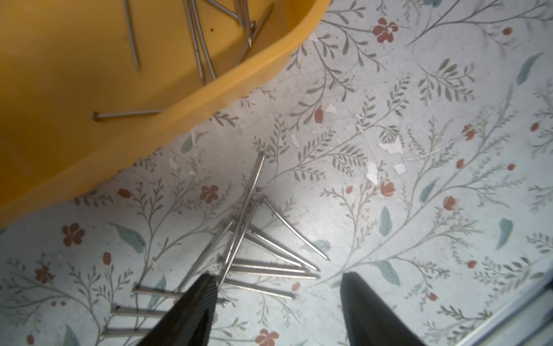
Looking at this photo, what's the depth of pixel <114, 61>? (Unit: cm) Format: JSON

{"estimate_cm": 13.3}

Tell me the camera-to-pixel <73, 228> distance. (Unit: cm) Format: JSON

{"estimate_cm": 14.2}

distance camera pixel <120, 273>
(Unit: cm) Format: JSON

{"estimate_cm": 14.7}

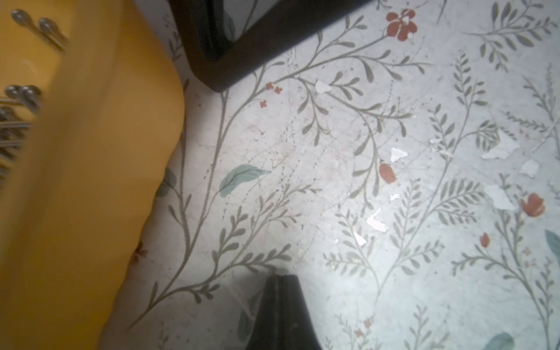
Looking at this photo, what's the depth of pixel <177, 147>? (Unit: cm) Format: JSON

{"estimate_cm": 10.0}

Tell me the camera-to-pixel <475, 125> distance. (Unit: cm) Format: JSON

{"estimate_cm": 10.6}

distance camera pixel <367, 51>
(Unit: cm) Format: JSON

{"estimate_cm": 10.8}

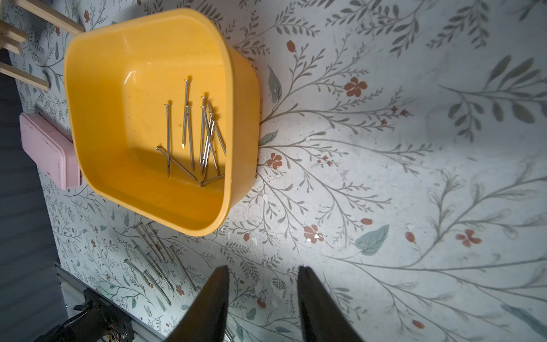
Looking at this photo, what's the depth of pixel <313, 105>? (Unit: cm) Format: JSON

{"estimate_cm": 17.0}

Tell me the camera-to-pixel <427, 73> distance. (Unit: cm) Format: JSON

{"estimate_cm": 13.2}

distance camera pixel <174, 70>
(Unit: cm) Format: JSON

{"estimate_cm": 23.1}

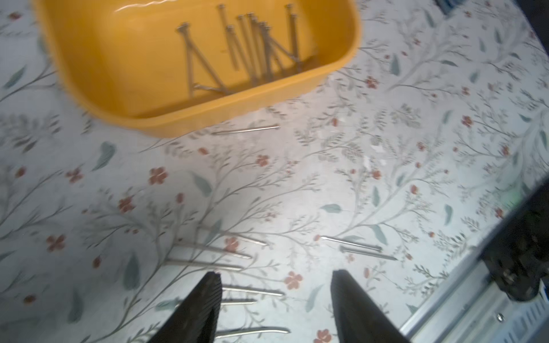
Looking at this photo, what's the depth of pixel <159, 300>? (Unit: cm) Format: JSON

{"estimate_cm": 17.3}

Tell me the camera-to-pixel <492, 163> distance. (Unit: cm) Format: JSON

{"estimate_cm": 28.1}

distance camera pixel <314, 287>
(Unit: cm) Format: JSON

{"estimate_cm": 20.3}

